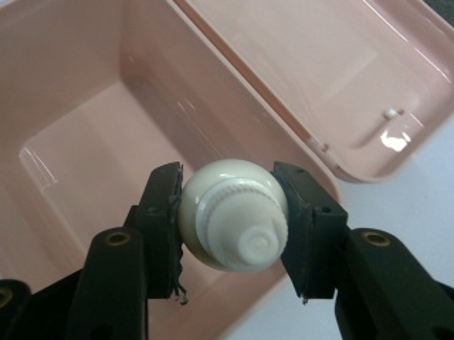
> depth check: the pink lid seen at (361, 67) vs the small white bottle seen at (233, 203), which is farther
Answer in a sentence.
That's the pink lid.
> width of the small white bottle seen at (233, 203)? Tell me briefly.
Just about 2.8 cm.
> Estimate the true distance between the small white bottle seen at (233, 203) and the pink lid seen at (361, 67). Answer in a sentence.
I get 21.0 cm.
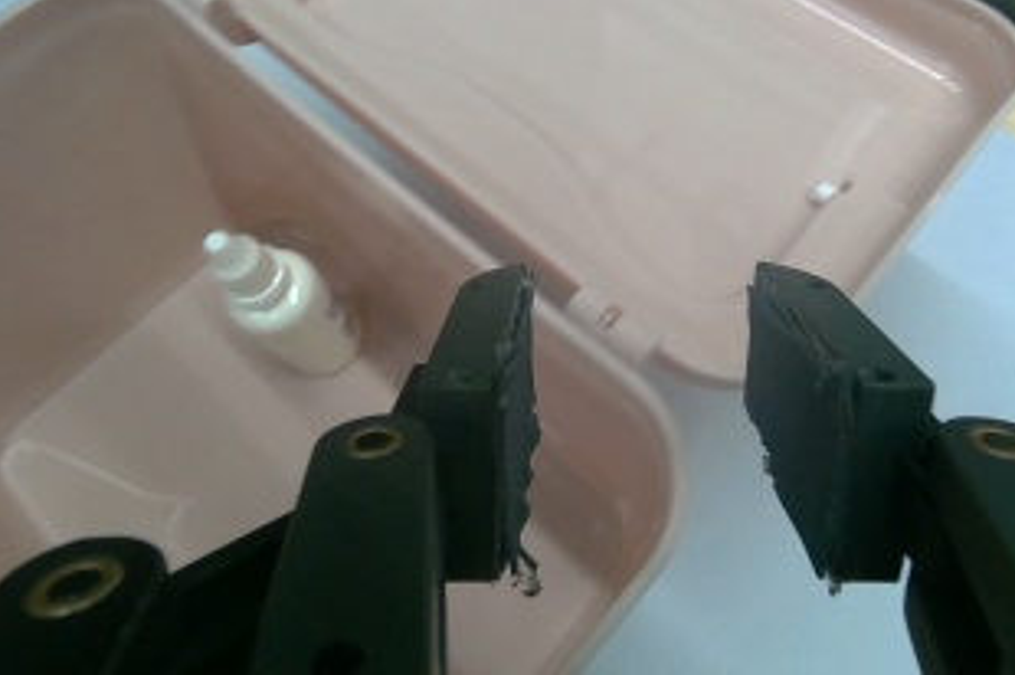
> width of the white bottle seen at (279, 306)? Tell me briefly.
Just about 2.8 cm.
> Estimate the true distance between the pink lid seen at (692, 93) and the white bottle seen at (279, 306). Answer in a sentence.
I get 14.6 cm.
